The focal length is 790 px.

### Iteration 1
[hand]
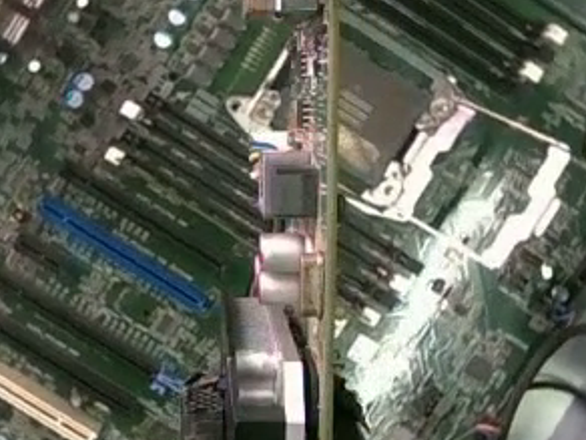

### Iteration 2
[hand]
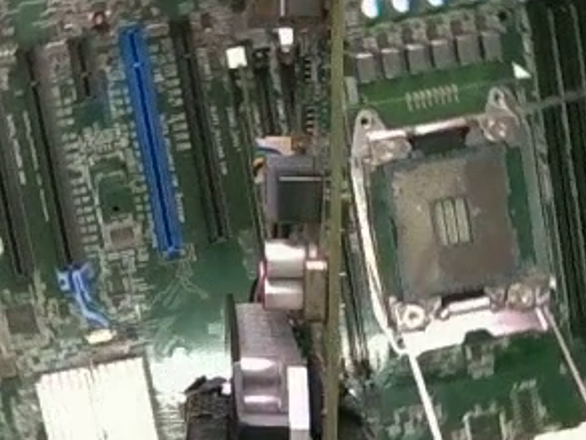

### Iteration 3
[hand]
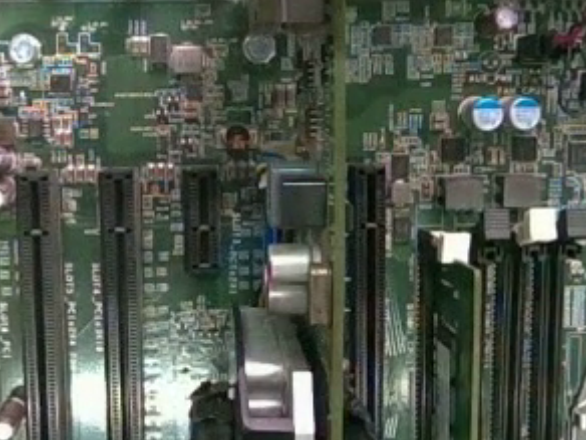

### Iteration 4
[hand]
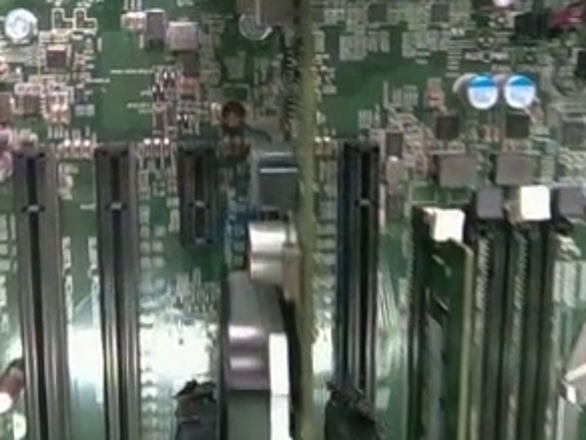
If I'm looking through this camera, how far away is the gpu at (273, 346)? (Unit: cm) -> 13.3
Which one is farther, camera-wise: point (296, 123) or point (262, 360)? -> point (296, 123)
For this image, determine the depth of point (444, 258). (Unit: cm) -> 19.5
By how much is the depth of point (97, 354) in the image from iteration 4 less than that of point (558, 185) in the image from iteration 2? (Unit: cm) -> 12.9
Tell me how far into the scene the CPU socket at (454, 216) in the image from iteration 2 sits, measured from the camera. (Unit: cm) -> 33.2
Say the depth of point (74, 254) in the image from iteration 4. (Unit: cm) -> 19.9
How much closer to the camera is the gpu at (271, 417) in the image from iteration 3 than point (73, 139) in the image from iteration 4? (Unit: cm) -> 7.3
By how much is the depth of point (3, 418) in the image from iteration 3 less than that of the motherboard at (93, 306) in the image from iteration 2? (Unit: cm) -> 12.6
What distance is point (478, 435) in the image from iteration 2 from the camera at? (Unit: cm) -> 34.8
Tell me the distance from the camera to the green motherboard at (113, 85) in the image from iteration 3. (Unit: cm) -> 19.2
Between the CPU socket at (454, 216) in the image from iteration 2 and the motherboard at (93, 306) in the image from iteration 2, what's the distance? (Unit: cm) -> 15.3
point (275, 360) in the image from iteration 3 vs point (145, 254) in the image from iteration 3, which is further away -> point (145, 254) in the image from iteration 3
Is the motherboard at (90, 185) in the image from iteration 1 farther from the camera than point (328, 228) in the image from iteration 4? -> yep
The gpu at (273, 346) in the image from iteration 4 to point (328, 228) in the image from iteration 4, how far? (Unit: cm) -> 7.6
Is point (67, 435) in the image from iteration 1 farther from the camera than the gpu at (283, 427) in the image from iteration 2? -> yep
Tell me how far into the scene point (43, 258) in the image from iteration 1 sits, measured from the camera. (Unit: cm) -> 36.2
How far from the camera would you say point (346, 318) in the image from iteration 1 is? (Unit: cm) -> 38.5
